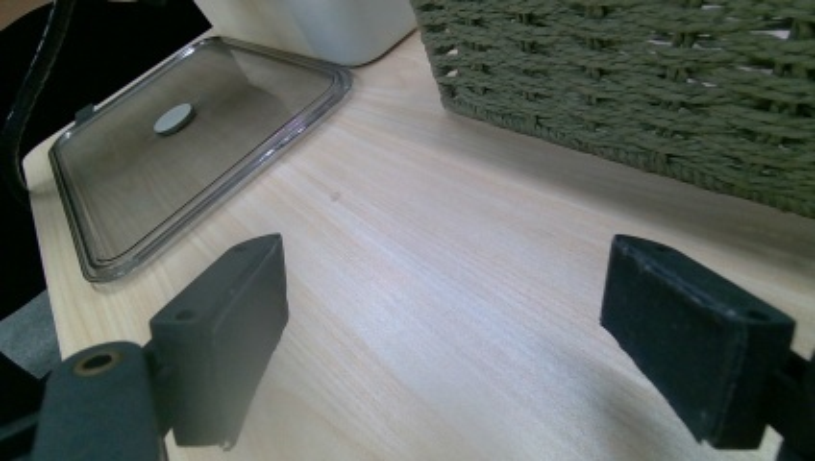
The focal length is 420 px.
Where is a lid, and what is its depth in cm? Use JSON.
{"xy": [177, 141], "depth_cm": 32.3}
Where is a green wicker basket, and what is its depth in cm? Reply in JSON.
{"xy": [666, 85], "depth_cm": 13.2}
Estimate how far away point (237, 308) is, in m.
0.07
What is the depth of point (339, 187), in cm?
22.0
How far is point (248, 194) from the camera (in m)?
0.24
